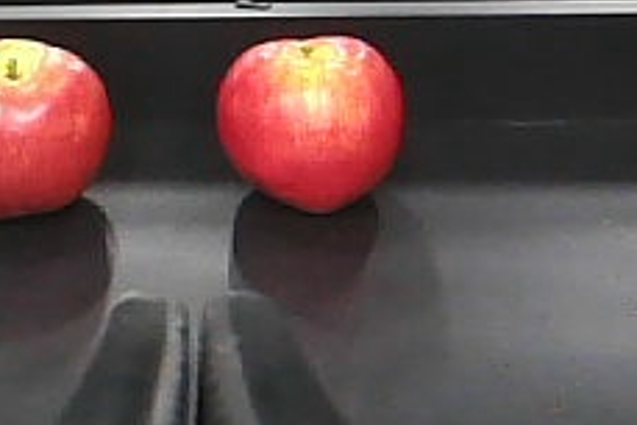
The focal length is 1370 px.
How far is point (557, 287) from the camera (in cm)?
65.8
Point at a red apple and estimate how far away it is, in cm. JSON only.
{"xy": [20, 109], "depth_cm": 69.5}
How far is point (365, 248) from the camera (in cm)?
69.8
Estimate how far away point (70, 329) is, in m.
0.638
